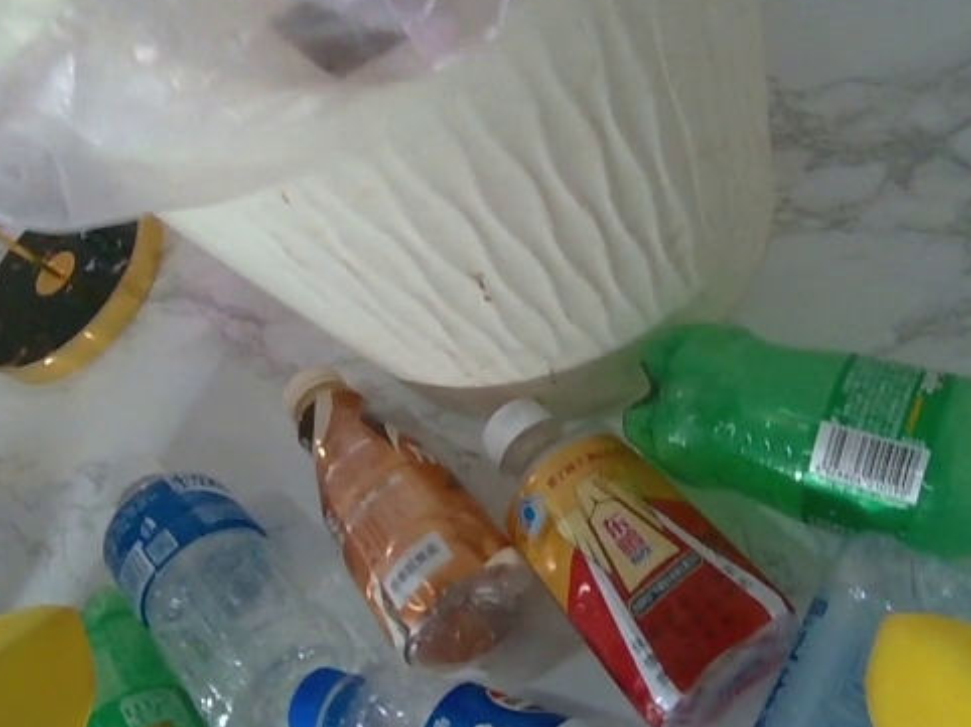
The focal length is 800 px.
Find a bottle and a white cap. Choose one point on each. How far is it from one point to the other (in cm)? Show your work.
Bottle: pixel (853, 442), depth ≈ 24.1 cm
White cap: pixel (512, 419), depth ≈ 31.5 cm
Gap in the image plane ≈ 10.0 cm
Depth gap = 31.5 - 24.1 = 7.4 cm
Straight-line distance = √(gap in the image plane² + depth gap²) = √(10.0² + 7.4²) = 12.4 cm
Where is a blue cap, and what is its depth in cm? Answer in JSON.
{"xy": [325, 693], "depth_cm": 30.3}
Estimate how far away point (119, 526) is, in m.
0.353
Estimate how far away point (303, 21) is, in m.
0.150
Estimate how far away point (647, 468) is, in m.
0.283
